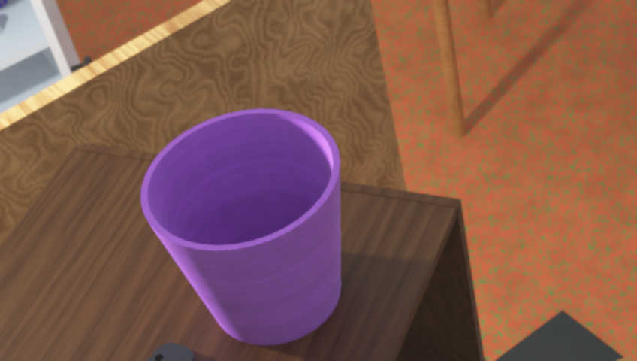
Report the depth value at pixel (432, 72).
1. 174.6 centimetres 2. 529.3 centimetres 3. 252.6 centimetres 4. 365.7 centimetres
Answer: 3. 252.6 centimetres
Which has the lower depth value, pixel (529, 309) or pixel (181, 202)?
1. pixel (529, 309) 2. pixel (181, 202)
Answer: 2. pixel (181, 202)
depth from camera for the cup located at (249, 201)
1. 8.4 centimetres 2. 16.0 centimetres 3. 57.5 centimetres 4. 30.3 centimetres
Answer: 3. 57.5 centimetres
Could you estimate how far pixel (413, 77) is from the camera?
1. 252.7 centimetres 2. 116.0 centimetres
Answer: 1. 252.7 centimetres
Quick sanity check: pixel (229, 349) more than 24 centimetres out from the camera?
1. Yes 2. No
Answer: 1. Yes
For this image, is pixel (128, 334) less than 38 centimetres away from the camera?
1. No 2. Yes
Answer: 1. No
